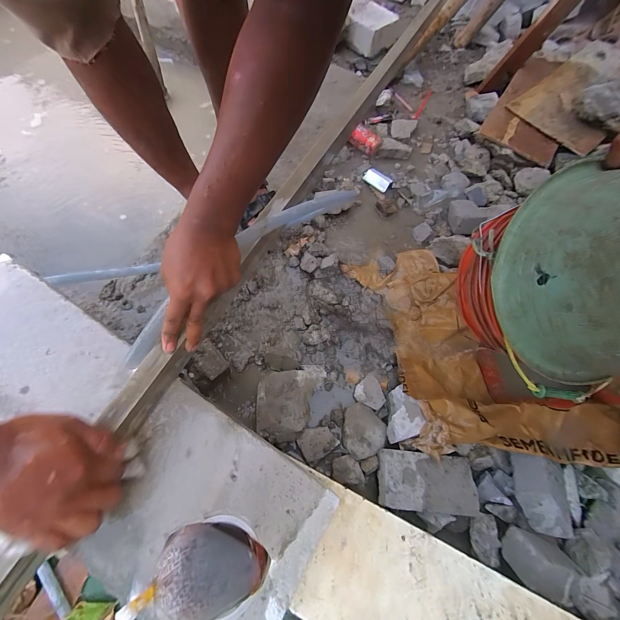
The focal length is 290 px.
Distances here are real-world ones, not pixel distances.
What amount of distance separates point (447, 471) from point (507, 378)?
0.24 m

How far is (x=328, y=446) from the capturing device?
602 mm

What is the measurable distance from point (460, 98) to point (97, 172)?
144.3cm

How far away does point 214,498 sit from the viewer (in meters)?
0.34

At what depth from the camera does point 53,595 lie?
56.1 cm

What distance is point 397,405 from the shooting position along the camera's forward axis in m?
0.63

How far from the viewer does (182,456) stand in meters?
0.35

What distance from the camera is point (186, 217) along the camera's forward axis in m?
0.31

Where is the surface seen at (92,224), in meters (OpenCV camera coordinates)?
(-0.637, -0.249, 0.856)

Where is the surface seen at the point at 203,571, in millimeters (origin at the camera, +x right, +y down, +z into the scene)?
(-77, 188, 211)

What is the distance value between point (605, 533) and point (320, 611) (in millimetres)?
607

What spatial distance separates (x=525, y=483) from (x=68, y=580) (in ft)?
2.98

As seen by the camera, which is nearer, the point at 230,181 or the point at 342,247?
the point at 230,181

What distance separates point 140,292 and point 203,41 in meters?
0.49

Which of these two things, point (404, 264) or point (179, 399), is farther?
point (404, 264)

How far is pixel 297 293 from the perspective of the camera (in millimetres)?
746

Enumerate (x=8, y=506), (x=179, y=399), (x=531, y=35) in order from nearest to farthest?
1. (x=8, y=506)
2. (x=179, y=399)
3. (x=531, y=35)

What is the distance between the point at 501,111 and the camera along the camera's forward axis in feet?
3.43

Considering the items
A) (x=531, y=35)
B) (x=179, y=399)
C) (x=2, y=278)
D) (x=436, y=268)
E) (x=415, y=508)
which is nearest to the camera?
(x=179, y=399)

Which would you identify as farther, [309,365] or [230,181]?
[309,365]

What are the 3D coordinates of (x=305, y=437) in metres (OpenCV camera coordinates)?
(-0.010, 0.261, 0.600)

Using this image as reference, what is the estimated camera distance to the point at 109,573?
302mm

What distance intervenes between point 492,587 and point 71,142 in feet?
5.19
